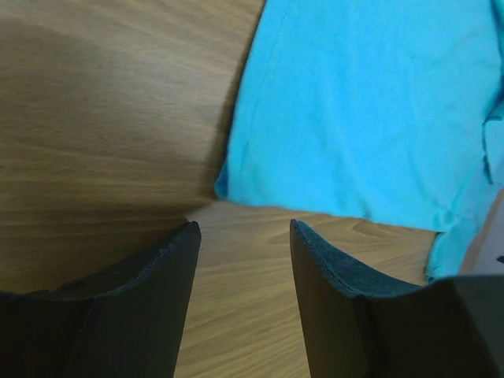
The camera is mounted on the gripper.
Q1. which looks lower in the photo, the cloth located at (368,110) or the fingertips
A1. The fingertips

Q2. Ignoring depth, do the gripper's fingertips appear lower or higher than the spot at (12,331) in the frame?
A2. Higher

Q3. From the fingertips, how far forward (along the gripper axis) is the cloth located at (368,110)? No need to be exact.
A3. About 10 cm

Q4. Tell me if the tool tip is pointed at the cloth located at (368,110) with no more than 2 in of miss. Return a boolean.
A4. False

